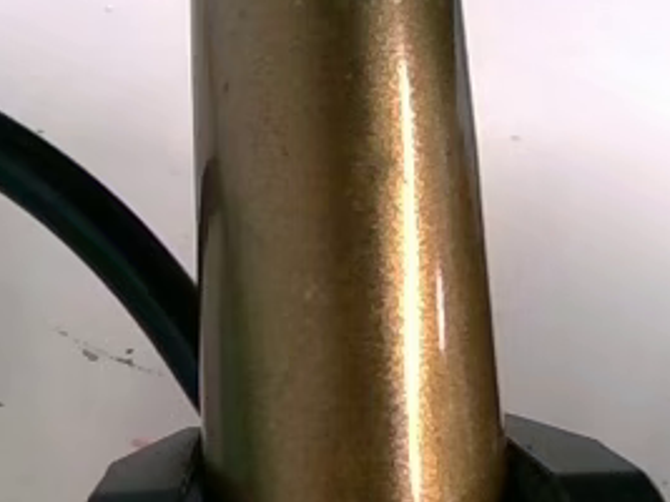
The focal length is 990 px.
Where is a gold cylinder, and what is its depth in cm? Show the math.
Position in the image: (352, 405)
Endpoints: (204, 358), (490, 350)
Apparent size = sqrt((490 - 204)**2 + (358 - 350)**2) = 286 px
Actual size ~ 2.3 cm
Distance = focal length * actual size / apparent size = 990 * 2.3 / 286 = 8.0 cm
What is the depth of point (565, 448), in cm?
7.9
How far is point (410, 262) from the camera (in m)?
0.08
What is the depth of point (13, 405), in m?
0.21
